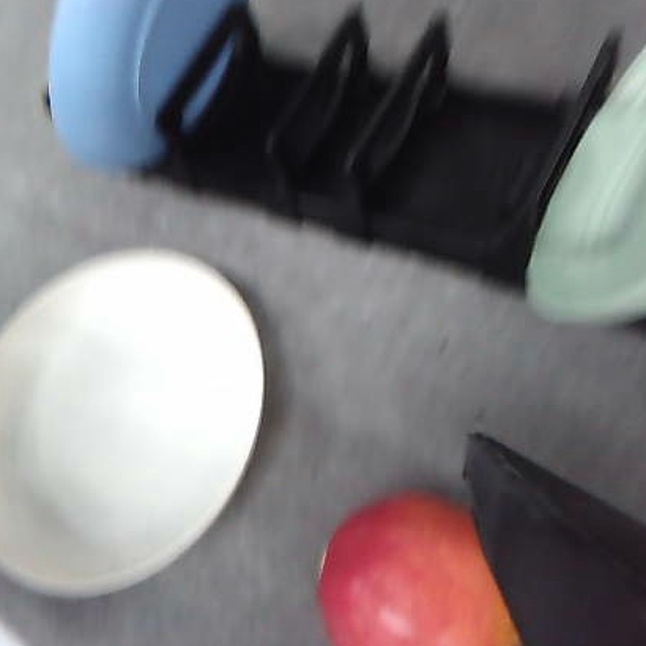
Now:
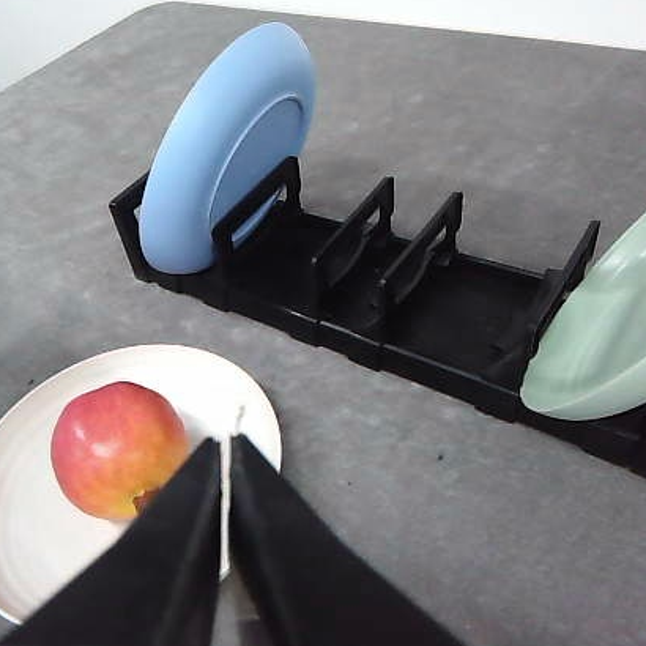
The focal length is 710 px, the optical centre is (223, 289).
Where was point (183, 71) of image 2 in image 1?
out of view
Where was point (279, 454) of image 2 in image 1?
[266, 369]
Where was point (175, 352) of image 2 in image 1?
[147, 261]
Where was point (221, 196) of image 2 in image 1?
[149, 78]
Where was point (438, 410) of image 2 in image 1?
[441, 285]
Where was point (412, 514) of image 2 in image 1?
[414, 416]
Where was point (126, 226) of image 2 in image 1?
hidden
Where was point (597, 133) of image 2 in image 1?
out of view
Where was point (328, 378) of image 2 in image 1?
[316, 265]
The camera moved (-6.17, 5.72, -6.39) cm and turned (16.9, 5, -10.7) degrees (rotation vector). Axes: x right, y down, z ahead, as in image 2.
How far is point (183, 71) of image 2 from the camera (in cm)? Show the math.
Same point in image 1: out of view, so can't triangulate
Depth by eye ≈ 89.8 cm
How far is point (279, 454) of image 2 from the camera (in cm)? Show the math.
Same point in image 1: (266, 369)
Lens distortion: small
Without the rotation = (266, 369) rotated by (-16.9, -5, 10.7) degrees = (167, 595)
Shift in y = 595 - 454 = 141 px
Pixels from centre = 595 - 289 = 306 px
Depth = (focal length × move down - pixels from centre × move ahead) / shift = (710 × 5.72 - 306 × (-6.39)) / 141 = (4061.2 - (-1955.34)) / 141 = 6016.54 / 141 = 42.7 cm
